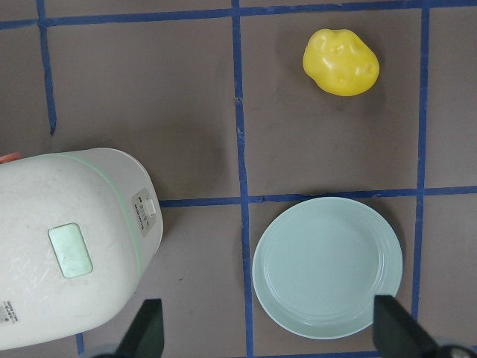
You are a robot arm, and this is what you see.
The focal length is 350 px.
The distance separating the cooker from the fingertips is 8 inches.
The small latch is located 10 inches from the end effector's fingertips.
